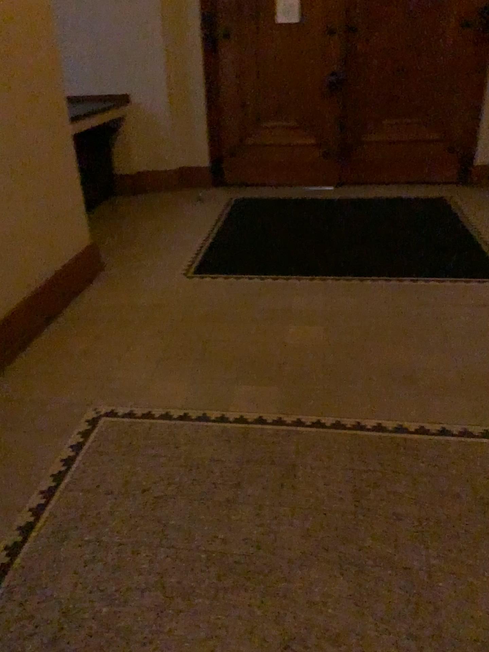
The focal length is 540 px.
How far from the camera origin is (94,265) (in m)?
3.66

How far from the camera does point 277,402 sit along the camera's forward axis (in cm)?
233

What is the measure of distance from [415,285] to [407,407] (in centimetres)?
133

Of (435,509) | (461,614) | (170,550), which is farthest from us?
(435,509)

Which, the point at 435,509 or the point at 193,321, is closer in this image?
the point at 435,509

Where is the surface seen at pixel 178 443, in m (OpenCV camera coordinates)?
(-0.25, 0.48, 2.11)

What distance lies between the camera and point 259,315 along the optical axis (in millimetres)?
3072

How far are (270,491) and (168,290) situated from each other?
184 cm

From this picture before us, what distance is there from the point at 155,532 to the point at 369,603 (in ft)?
2.21

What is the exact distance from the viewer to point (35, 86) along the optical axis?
9.59 feet

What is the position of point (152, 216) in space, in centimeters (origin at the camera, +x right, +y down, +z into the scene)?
(-81, -92, 489)

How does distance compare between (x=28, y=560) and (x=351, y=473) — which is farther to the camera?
(x=351, y=473)

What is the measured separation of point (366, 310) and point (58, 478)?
1.88 m

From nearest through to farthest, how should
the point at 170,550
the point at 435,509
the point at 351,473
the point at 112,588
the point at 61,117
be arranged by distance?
1. the point at 112,588
2. the point at 170,550
3. the point at 435,509
4. the point at 351,473
5. the point at 61,117

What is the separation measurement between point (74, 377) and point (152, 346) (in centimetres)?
43

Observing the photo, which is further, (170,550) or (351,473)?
(351,473)

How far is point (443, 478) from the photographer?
1888mm

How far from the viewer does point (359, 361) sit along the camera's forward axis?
259 centimetres

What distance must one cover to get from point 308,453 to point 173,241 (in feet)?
8.55

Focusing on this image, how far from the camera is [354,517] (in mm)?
1748

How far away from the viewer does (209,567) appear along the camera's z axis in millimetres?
1596

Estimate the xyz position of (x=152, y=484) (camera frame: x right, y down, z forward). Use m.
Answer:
(-0.32, 0.58, 1.91)

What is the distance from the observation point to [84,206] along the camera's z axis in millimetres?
4820
